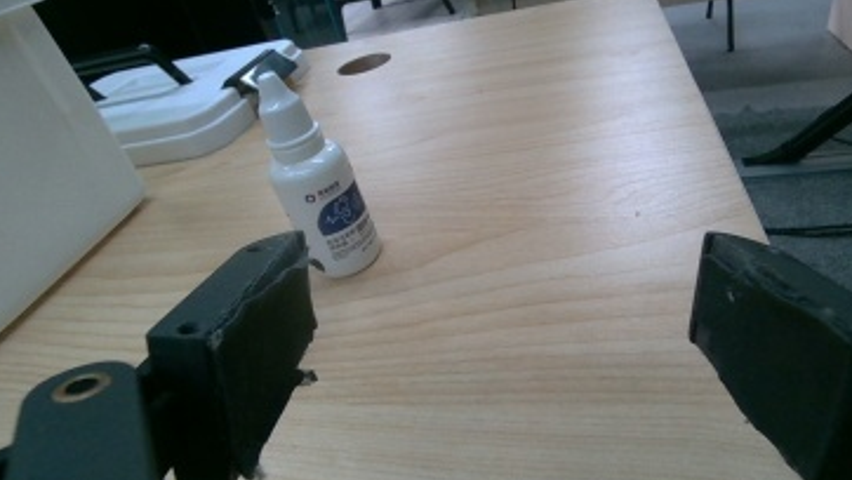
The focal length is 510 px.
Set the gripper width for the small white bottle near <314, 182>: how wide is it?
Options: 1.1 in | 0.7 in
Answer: 1.1 in
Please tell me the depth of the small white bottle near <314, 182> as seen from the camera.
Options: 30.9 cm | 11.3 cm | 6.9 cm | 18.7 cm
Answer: 18.7 cm
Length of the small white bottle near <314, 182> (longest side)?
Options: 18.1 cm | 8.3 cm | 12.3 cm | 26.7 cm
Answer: 8.3 cm
